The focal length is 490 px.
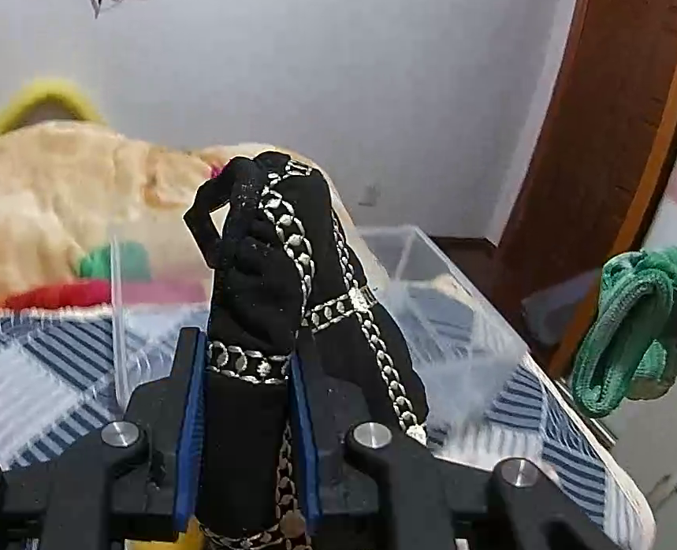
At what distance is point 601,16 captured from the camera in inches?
69.61

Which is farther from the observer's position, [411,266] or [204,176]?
[204,176]

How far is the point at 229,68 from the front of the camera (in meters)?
1.44

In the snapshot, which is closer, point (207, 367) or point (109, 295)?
point (207, 367)

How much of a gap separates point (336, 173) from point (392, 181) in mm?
277

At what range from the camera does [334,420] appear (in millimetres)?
88

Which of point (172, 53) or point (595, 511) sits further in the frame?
point (172, 53)

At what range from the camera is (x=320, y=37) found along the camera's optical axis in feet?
4.98

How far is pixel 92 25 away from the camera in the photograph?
1156 mm

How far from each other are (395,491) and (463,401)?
0.27 meters

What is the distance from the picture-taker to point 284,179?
11.6cm

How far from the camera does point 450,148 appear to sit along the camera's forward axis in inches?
81.26

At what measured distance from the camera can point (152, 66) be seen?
4.320 ft

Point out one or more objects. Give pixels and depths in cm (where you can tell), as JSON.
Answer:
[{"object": "green cloth", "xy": [631, 327], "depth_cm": 15.8}, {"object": "clear plastic bin", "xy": [414, 264]}, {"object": "beige blanket", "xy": [76, 201], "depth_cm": 62.9}, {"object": "wooden door", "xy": [619, 91], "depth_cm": 175.3}]

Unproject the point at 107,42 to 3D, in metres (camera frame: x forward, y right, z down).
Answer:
(1.208, -0.674, -0.692)

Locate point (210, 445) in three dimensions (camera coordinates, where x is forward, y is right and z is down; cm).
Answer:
(9.8, -2.6, 3.7)

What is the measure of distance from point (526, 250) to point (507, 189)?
0.33 meters

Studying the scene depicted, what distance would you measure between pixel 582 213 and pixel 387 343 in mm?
2159
